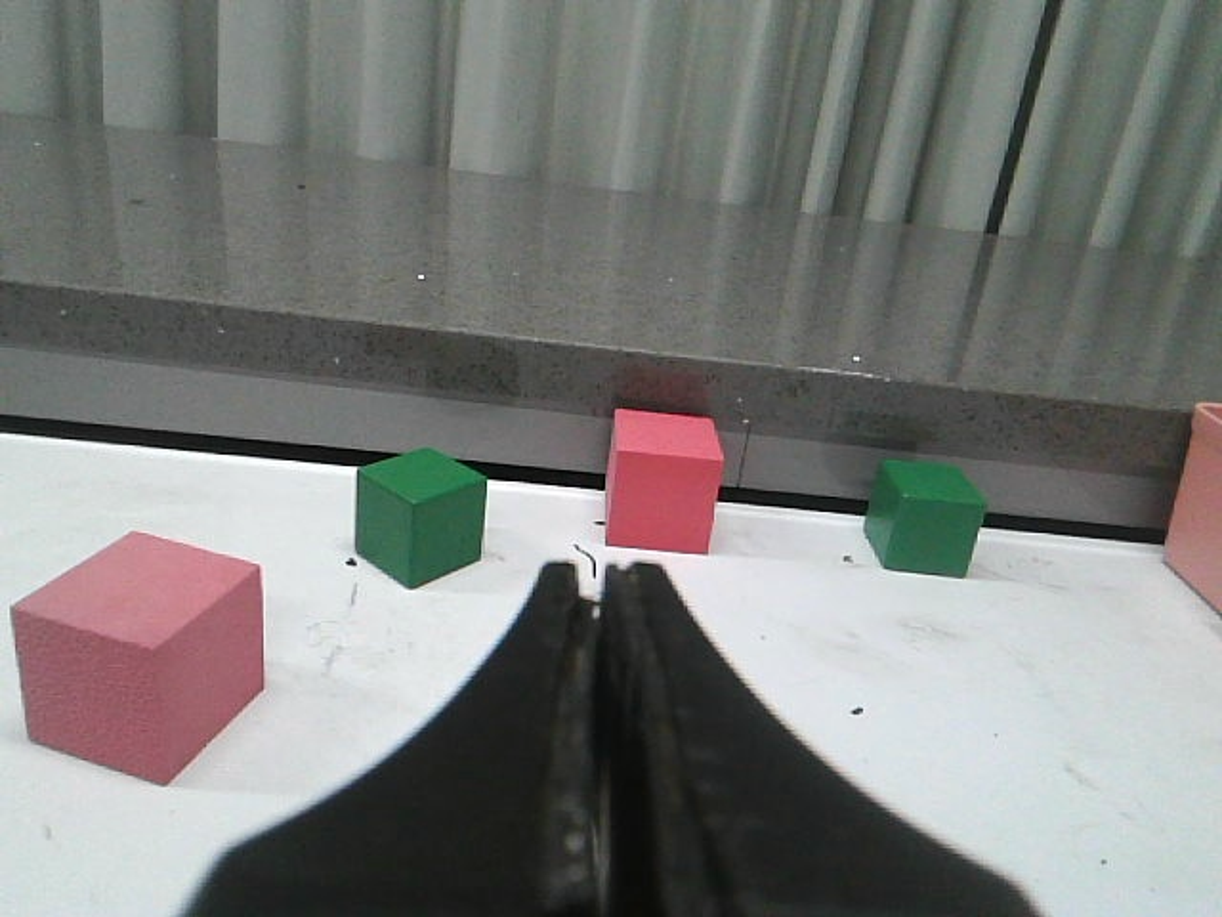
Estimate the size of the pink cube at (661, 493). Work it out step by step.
True size ≈ 8.0 cm
Opposite edges: (656, 548), (670, 413)
Size in the image = sqrt((670 - 656)^2 + (548 - 413)^2) = 136 px
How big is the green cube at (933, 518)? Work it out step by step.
True size ≈ 6.6 cm
Opposite edges: (867, 510), (983, 524)
Size in the image = sqrt((983 - 867)^2 + (524 - 510)^2) = 117 px
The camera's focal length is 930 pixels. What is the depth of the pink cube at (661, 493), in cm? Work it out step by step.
Distance = focal length * true size / size in the image = 930 * 8.0 / 136 = 54.7 cm
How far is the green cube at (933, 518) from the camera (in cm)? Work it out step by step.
Distance = focal length * true size / size in the image = 930 * 6.6 / 117 = 52.5 cm
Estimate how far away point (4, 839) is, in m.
0.309
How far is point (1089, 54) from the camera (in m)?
1.118
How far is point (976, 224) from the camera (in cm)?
118.4
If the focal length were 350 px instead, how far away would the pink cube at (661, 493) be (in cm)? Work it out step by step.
Distance = focal length * true size / size in the image = 350 * 8.0 / 136 = 20.6 cm
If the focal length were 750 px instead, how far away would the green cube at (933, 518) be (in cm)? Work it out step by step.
Distance = focal length * true size / size in the image = 750 * 6.6 / 117 = 42.3 cm
